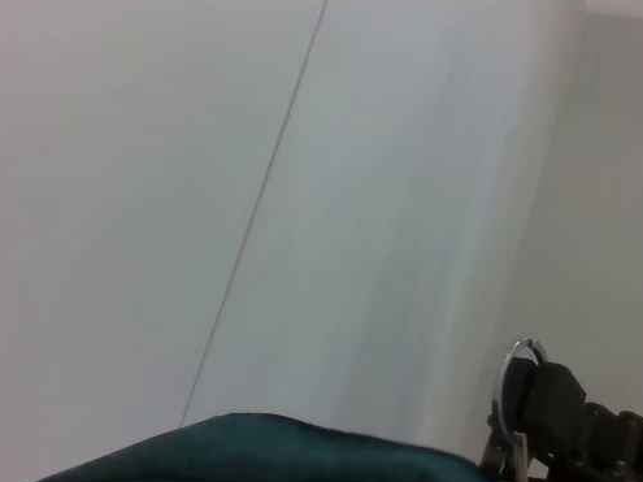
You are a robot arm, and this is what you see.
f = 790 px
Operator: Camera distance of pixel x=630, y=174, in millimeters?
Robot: The depth is 1639 millimeters.
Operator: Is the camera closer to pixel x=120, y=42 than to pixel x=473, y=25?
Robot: Yes.
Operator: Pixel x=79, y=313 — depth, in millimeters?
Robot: I'd estimate 513 millimeters.
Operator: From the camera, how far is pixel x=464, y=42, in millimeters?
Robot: Depth: 1042 millimeters.
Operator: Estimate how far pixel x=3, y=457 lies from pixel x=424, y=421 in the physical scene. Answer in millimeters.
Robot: Somewhere around 879 millimeters.
